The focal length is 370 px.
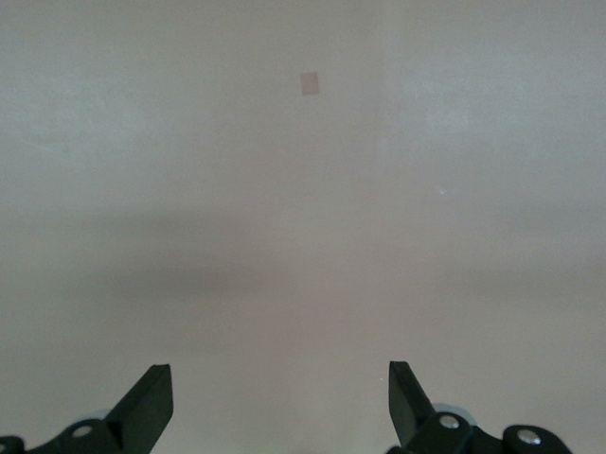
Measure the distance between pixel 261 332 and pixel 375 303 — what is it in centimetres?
18.6

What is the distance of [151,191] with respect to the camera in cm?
53.8

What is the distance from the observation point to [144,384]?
131mm

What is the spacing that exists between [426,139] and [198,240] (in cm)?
36.5

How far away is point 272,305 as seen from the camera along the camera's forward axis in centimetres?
57.6

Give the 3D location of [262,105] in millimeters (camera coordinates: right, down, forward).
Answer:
(-60, -175, 511)

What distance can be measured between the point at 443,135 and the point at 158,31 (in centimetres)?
41.6

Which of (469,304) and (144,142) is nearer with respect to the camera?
(144,142)

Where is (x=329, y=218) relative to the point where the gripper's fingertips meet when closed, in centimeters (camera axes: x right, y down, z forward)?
(4.6, -8.0, 38.0)

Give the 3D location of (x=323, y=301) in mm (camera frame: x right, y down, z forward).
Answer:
(27, 109, 573)

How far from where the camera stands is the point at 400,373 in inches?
5.38

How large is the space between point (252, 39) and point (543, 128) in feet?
1.388

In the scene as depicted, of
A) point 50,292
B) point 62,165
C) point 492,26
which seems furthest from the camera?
point 50,292

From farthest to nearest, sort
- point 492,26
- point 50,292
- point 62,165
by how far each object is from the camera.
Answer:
point 50,292, point 62,165, point 492,26

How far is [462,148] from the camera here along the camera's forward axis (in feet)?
1.708

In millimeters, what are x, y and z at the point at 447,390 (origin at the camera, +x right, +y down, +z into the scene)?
(235, 265, 606)

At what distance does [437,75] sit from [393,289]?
316 millimetres

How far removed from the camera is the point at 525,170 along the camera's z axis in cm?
52.6

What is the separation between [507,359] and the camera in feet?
1.944

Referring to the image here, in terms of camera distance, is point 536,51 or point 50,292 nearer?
point 536,51

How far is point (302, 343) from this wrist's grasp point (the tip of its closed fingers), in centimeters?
44.2

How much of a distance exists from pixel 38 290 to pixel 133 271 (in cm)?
15.7

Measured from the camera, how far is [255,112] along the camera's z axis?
0.513m

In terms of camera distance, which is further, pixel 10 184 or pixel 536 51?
pixel 10 184

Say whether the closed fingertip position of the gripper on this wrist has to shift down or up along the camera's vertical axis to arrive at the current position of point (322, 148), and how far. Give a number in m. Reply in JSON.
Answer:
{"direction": "up", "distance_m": 0.181}

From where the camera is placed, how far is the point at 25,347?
0.592m

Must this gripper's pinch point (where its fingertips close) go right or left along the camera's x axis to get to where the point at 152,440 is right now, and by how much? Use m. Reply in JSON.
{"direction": "left", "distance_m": 0.044}
